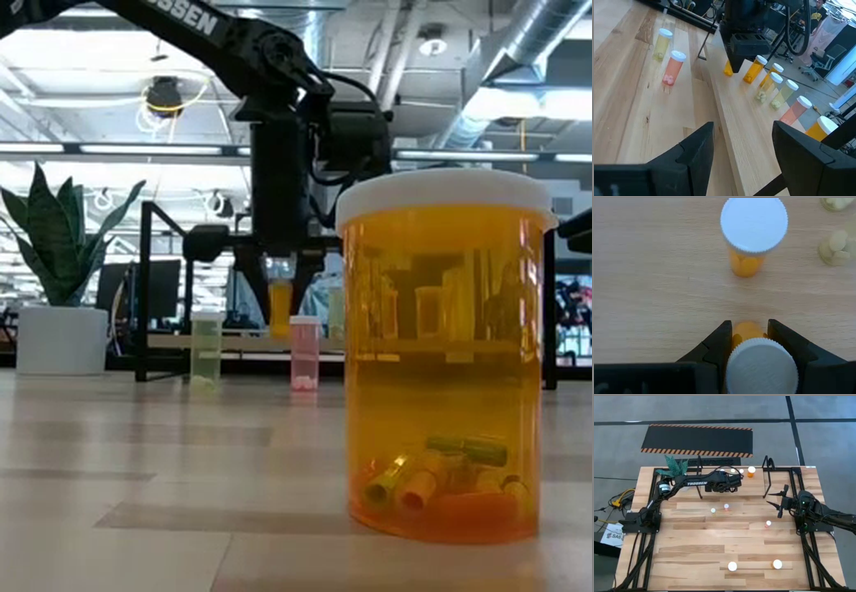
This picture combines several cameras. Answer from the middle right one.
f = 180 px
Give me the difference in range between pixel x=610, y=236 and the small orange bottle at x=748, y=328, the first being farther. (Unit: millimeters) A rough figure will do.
26
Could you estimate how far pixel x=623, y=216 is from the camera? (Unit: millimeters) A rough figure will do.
136
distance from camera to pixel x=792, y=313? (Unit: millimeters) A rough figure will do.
122
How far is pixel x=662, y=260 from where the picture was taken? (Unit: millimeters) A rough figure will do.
131
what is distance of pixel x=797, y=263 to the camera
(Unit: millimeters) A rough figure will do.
125
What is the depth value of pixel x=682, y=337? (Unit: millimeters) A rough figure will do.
126
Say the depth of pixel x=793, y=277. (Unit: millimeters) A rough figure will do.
124
